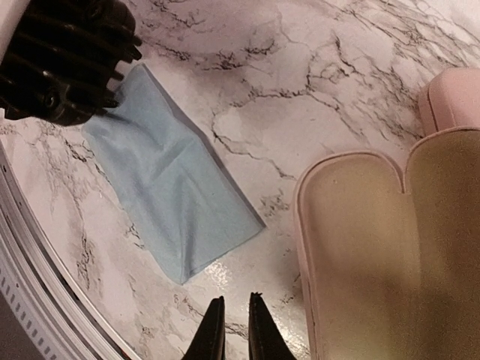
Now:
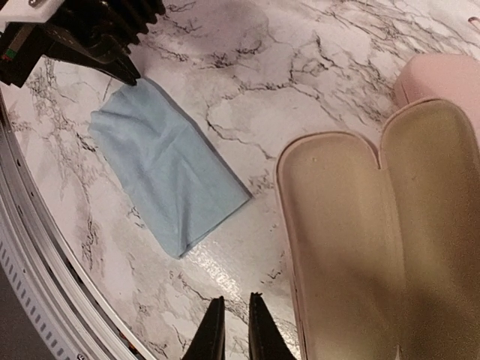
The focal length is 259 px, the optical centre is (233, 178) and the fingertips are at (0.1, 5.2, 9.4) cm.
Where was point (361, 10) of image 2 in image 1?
[382, 10]
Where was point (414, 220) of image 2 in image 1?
[435, 247]
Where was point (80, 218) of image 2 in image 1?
[73, 235]
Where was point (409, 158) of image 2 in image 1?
[435, 183]
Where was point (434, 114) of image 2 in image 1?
[466, 142]
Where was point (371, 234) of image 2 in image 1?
[389, 258]
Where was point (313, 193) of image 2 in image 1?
[333, 217]
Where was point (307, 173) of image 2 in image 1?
[328, 196]
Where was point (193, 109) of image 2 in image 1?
[197, 117]
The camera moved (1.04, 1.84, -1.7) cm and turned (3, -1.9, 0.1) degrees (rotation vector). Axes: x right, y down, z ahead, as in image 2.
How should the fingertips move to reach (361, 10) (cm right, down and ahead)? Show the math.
Match in image 1: (382, 10)
Lens distortion: too large to triangulate
Depth ≈ 15.3 cm
Right of the camera ≈ 9.7 cm
Down from the camera ≈ -12.8 cm
Offset = (right, down, depth) - fingertips = (9.7, -12.8, 15.3) - (0.1, 5.2, 9.4) = (9.6, -18.0, 5.9) cm
Is that point where the fingertips would close? no
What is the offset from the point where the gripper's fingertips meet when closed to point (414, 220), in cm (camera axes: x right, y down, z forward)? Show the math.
Match in image 1: (435, 247)
Lens distortion: too large to triangulate
Depth ≈ 10.9 cm
Right of the camera ≈ 9.2 cm
Down from the camera ≈ 2.2 cm
Offset = (right, down, depth) - fingertips = (9.2, 2.2, 10.9) - (0.1, 5.2, 9.4) = (9.1, -3.0, 1.5) cm
Is that point where the fingertips would close? no
